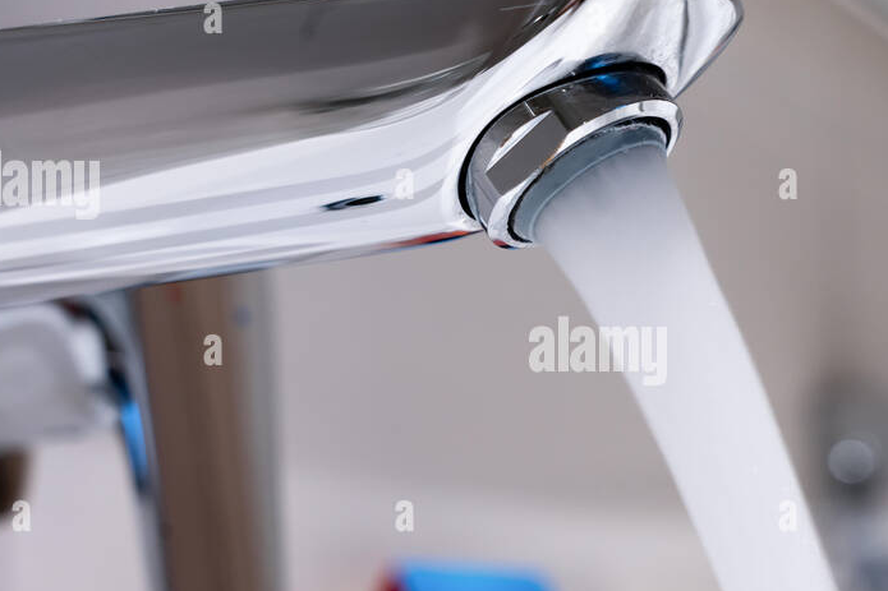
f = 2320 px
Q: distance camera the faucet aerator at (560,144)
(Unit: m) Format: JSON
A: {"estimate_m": 0.267}
